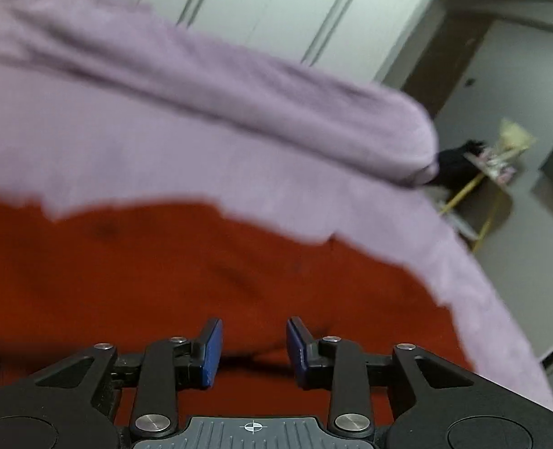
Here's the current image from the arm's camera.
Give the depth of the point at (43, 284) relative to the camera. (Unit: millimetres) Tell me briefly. The distance between the lens and the point at (43, 284) is 190 millimetres.
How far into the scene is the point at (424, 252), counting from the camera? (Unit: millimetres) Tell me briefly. The distance between the lens and the point at (424, 252) is 607 millimetres.
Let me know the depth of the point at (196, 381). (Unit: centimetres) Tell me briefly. Relative to the camera, the point at (196, 381) sits at a depth of 9.0 centimetres.
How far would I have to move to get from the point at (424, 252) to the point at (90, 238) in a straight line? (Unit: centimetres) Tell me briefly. From the point at (424, 252) to the point at (90, 238) it is 56.6 centimetres.
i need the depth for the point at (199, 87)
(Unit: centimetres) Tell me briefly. The point at (199, 87) sits 62.1 centimetres from the camera.
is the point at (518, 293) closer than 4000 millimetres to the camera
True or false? True
